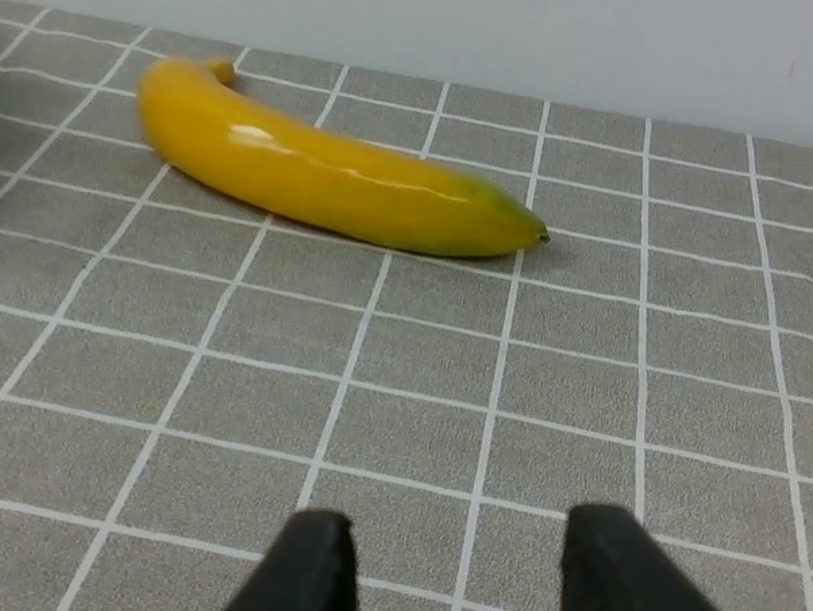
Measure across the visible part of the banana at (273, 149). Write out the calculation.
Actual size ≈ 16.7 cm
Endpoints: (139, 88), (503, 255)
Apparent size = √((503 − 139)² + (255 − 88)²) = 400 px
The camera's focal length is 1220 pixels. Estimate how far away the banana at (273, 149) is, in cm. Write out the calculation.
Depth = focal length × actual size ÷ apparent size = 1220 × 16.7 ÷ 400 = 50.9 cm
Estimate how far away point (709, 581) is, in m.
0.348
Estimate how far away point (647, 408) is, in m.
0.411
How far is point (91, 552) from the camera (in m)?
0.334
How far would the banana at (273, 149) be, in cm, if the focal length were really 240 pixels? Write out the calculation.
Depth = focal length × actual size ÷ apparent size = 240 × 16.7 ÷ 400 = 10.0 cm
